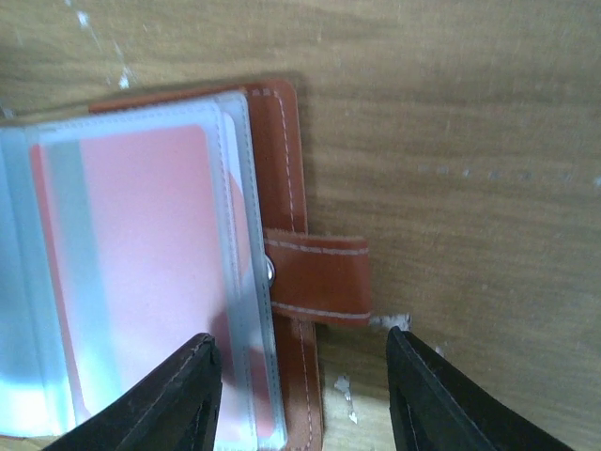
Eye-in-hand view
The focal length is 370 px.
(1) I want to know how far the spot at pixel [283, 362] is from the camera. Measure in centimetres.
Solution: Roughly 9.6 cm.
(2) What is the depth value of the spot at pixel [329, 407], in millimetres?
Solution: Roughly 105 mm.
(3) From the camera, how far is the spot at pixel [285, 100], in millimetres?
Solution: 91 mm.
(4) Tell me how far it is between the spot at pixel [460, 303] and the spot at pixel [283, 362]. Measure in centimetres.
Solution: About 4.8 cm, straight-line.
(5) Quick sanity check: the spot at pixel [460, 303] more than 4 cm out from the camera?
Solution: Yes.
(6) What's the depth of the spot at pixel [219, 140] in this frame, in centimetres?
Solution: Estimated at 8.7 cm.
